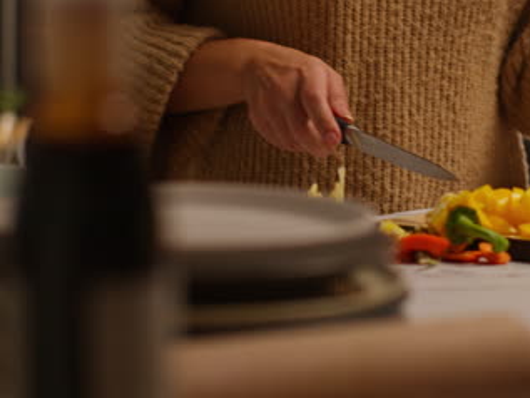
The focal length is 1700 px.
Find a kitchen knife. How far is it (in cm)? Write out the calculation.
Pixel: (392, 153)
Edges: (336, 119), (457, 179)
Size in the image = sqrt((457 - 336)^2 + (179 - 119)^2) = 135 px
Real size: about 13.0 cm
Distance from the camera = focal length * real size / size in the image = 1700 * 13.0 / 135 = 163.7 cm
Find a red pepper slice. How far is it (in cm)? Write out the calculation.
Pixel: (479, 256)
Edges: (443, 256), (509, 256)
Size in the image = 509 - 443 = 66 px
Real size: about 5.8 cm
Distance from the camera = focal length * real size / size in the image = 1700 * 5.8 / 66 = 149.4 cm
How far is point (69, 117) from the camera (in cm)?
88.6
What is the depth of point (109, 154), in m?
0.888
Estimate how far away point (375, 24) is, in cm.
203.2
